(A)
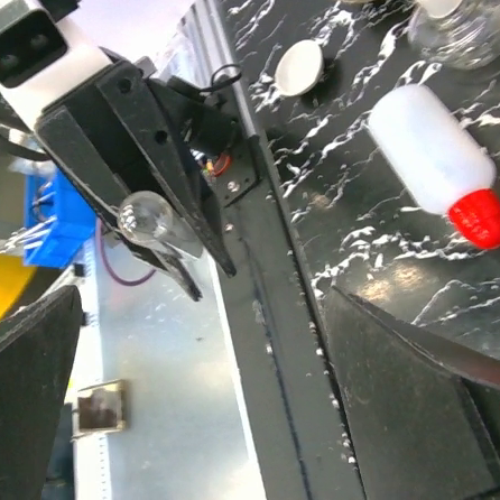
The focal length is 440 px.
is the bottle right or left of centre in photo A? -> right
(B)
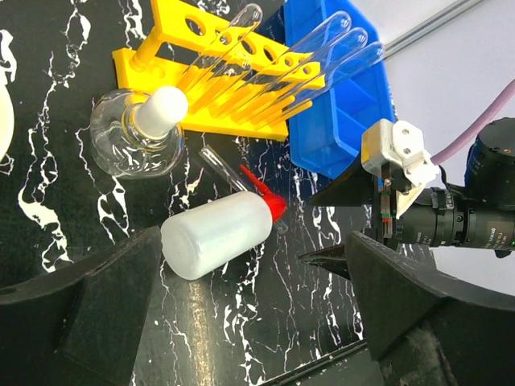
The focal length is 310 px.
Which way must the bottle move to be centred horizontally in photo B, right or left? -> right
